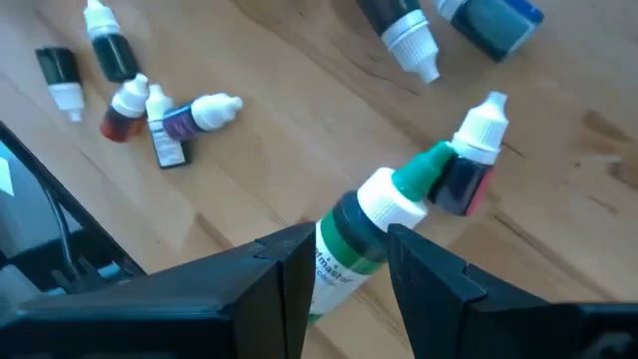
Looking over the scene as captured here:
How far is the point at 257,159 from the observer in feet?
0.60

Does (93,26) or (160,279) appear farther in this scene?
(93,26)

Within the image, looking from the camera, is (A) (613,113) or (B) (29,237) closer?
(A) (613,113)

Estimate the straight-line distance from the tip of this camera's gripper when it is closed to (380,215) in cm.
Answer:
2.3

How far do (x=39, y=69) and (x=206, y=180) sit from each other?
170mm

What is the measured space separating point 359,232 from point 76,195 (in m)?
0.27

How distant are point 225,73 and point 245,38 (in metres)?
0.02

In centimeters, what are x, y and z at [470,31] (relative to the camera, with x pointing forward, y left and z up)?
(11.3, -5.1, 5.2)

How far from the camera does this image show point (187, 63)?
18.3cm

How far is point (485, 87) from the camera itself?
12.7 cm

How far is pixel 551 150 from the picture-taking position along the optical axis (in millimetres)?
124

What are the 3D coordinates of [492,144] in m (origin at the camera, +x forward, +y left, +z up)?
(0.118, -0.061, 0.013)

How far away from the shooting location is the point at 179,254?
0.777 feet

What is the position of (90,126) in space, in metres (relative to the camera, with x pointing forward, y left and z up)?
(0.237, 0.174, 0.039)

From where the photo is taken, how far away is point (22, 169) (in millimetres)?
290

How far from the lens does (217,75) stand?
0.581 ft

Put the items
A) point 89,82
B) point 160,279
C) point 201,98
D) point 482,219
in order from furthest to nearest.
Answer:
point 89,82 > point 201,98 > point 482,219 > point 160,279

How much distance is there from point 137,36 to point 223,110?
83mm

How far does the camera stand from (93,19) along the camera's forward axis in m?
0.18

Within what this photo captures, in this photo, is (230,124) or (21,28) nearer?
(230,124)

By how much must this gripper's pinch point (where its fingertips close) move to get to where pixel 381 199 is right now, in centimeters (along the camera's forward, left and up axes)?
(2.0, -1.2, 1.0)

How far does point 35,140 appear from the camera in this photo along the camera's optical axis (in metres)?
0.27

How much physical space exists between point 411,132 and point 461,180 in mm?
33

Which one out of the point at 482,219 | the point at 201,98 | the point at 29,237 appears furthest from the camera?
the point at 29,237

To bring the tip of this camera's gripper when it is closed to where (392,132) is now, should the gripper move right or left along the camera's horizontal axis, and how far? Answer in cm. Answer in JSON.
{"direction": "right", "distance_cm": 2.0}

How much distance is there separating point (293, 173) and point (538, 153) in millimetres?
113

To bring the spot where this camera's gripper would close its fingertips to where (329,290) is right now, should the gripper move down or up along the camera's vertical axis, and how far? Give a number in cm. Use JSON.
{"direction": "down", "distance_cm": 3.2}
